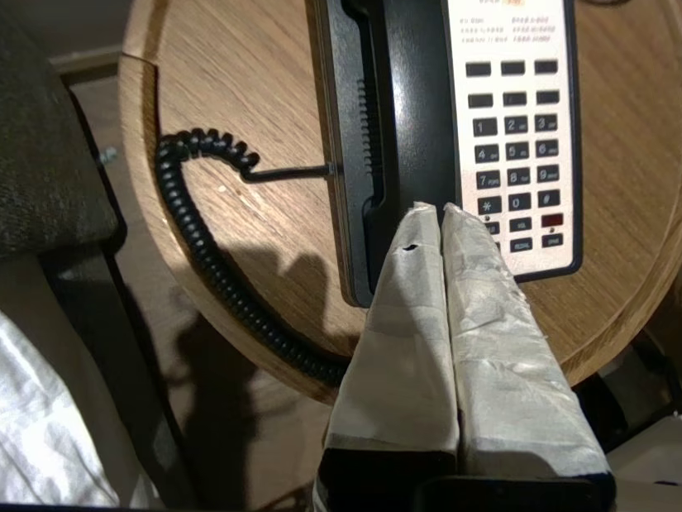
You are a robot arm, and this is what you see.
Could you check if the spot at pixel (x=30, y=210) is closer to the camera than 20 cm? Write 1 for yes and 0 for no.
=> 0
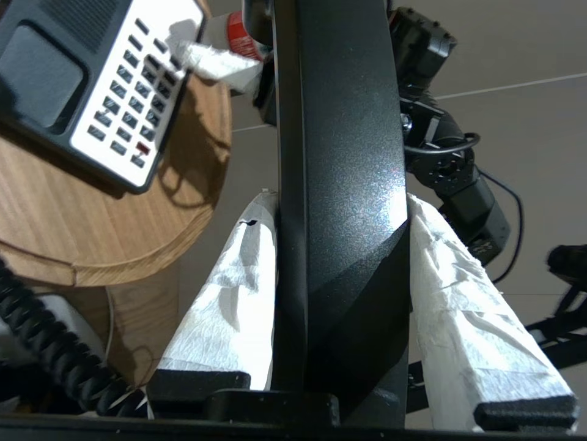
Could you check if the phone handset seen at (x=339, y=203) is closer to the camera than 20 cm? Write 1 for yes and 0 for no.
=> 1
